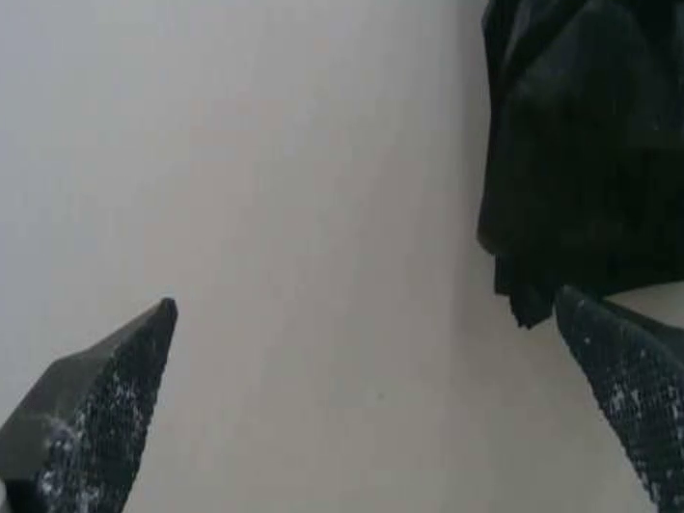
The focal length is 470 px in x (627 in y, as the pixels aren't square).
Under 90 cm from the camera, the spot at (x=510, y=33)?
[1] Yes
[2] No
1
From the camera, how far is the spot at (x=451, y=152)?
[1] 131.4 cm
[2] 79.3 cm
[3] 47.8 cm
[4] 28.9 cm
3
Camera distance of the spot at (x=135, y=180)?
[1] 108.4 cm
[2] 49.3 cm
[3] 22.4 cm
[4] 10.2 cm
2
